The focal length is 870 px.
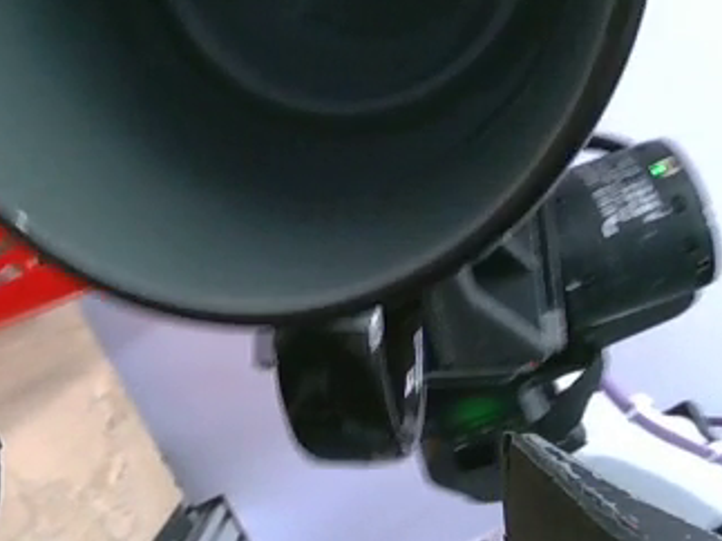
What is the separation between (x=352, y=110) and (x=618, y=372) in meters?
0.730

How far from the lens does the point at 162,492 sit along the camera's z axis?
83.5 cm

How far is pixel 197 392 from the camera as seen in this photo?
89.9 cm

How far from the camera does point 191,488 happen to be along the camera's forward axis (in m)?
0.924

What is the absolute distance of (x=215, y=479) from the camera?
0.920m

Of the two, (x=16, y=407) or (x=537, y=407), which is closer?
(x=537, y=407)

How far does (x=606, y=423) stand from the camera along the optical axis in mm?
416

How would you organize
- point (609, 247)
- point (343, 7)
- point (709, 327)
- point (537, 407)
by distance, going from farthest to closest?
point (709, 327) → point (537, 407) → point (609, 247) → point (343, 7)

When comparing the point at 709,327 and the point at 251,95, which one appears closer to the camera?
the point at 251,95

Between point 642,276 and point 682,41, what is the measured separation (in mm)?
550

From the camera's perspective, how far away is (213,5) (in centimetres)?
16.3

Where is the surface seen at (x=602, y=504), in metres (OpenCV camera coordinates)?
(0.029, 0.028, 0.107)

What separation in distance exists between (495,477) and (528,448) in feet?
0.713

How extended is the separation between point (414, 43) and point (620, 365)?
2.387ft

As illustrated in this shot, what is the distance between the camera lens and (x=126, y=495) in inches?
30.44

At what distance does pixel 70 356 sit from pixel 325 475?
0.294 meters

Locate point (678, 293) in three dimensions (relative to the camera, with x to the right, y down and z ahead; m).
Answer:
(0.109, 0.008, 0.309)

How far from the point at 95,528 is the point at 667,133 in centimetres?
60.2

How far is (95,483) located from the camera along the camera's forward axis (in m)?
0.734

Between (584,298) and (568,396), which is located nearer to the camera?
(584,298)

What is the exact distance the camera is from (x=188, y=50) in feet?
0.532

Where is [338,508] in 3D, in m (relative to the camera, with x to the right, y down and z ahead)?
(-0.024, 0.252, 0.916)

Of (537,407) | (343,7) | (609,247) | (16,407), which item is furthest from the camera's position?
(16,407)
